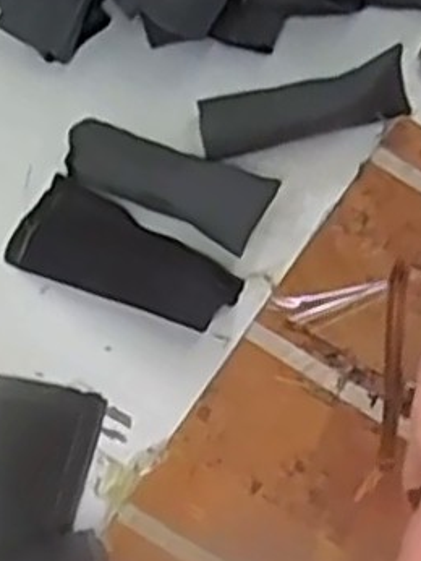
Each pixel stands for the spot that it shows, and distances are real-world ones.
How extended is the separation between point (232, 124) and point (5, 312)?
0.144 meters

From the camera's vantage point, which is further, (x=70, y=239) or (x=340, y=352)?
(x=70, y=239)

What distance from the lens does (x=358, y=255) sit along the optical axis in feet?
1.510

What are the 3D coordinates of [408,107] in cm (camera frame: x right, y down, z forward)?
(10.3, -8.8, 49.4)

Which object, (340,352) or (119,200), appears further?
(119,200)

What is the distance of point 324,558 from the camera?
40.8cm

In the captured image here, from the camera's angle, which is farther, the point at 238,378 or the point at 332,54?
the point at 332,54

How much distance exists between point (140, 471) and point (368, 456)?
10.5cm

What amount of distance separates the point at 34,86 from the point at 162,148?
7.8 cm

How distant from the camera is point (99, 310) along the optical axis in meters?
0.473

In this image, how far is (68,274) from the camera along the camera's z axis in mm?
476

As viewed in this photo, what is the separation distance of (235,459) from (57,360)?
10.2 centimetres

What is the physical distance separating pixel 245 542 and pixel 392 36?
0.280 metres

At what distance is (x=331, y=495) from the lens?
418mm

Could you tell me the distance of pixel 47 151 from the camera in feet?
1.660

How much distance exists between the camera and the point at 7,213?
497 mm

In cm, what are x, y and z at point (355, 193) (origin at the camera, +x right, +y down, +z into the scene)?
(7.1, -4.2, 47.0)

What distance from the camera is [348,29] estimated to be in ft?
1.717

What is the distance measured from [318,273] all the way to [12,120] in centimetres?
18.0

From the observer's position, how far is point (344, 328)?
0.444m

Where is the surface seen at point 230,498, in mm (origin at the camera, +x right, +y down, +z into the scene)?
(9, 98, 422)
